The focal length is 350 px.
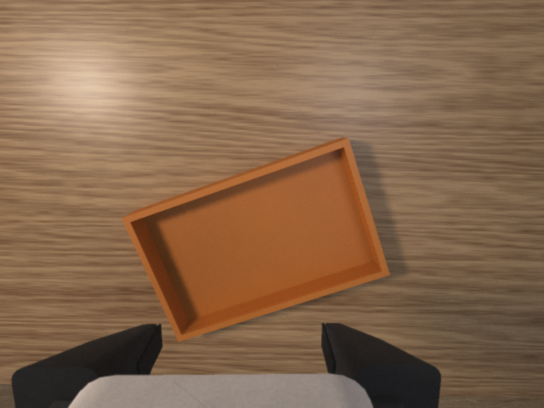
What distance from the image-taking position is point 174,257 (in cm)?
30.9

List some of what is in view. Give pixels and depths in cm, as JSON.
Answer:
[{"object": "tray", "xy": [259, 240], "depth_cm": 30.5}]

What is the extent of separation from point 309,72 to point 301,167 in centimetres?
7.5

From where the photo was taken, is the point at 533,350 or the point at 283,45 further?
the point at 533,350

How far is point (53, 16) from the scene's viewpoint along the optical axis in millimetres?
271

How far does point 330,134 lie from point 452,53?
0.112 m

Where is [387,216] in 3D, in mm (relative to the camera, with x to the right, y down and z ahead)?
(99, 11, 302)

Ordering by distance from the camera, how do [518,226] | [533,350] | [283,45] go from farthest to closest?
[533,350] → [518,226] → [283,45]

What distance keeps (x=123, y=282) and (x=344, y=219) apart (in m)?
0.206

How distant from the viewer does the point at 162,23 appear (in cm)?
27.1

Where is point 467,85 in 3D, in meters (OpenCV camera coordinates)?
(0.155, -0.094, 0.278)

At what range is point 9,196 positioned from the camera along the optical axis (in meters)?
0.302

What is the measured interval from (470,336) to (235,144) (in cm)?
27.8

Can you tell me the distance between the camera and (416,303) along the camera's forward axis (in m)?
0.320

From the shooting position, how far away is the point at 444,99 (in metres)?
0.281

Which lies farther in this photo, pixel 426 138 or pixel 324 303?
pixel 324 303

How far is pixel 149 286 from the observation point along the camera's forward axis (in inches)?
12.55

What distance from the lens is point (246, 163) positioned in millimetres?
294
